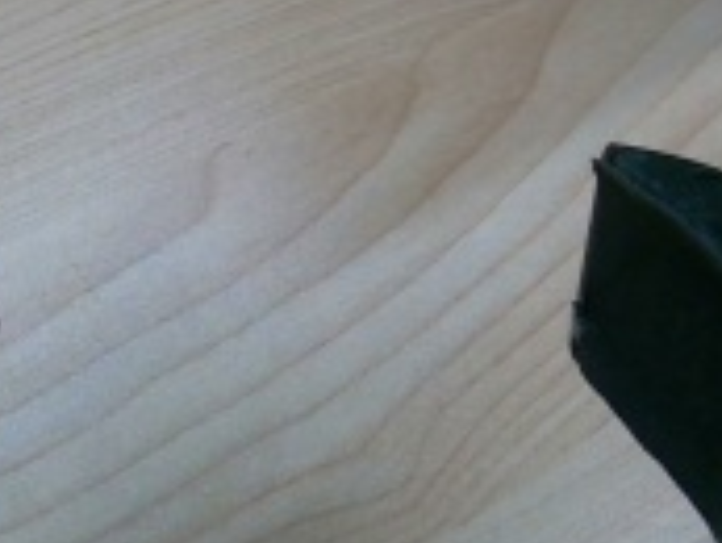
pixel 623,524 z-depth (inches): 6.4
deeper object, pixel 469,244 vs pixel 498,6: pixel 498,6
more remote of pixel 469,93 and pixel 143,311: pixel 469,93
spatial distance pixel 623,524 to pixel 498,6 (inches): 4.7
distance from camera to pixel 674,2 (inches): 9.0
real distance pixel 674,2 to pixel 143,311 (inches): 5.9
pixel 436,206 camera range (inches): 7.4
